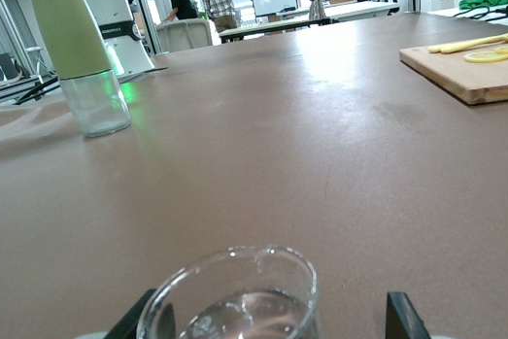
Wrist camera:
Question: what in-plane offset gets the end effector aligned with the cup near <230, 325> in the wrist cam view
Use centimeters. Roughly is fine. Digits only. Use signs: + is right and down.
Answer: (-2, +1)

